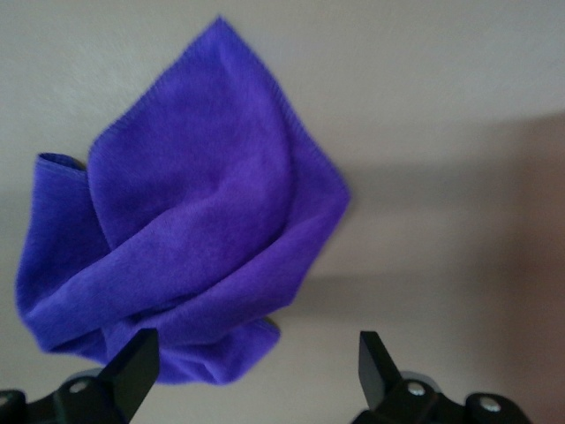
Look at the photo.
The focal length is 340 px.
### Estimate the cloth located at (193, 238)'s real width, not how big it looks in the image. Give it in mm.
~209 millimetres.

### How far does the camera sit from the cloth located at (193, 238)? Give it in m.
~0.199 metres.

